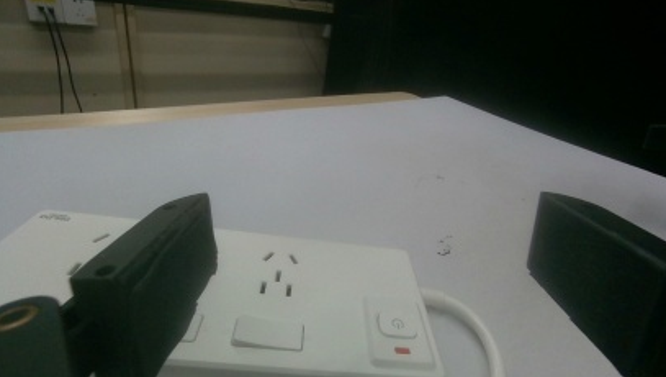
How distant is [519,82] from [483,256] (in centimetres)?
69.9

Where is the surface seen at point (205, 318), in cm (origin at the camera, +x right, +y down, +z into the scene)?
(-5.6, 5.7, 15.7)

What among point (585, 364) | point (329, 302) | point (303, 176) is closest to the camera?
point (329, 302)

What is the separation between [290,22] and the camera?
5.273ft

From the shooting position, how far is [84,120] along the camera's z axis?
1.404 ft

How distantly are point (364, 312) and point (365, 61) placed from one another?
1.352m

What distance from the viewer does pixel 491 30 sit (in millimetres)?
875

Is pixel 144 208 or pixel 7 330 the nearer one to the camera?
pixel 7 330

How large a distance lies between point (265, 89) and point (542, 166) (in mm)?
1441

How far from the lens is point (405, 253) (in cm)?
22.0

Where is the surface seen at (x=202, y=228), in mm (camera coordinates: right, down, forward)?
(-31, 10, 85)

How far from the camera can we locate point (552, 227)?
0.287 ft

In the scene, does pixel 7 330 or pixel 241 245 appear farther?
pixel 241 245

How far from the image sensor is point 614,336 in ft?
0.228

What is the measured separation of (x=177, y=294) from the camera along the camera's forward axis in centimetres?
7.3

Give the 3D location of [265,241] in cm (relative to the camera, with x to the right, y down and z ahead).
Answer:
(-3.9, 3.1, 20.9)

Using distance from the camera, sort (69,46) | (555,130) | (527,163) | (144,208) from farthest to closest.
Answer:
(69,46) > (555,130) > (527,163) > (144,208)

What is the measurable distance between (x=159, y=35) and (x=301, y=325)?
145.3cm

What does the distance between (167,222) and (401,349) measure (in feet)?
0.401

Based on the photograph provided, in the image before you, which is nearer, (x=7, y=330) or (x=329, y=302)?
(x=7, y=330)

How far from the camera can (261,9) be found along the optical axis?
145.6cm

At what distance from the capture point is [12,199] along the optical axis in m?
0.241

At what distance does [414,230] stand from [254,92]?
152.3 centimetres
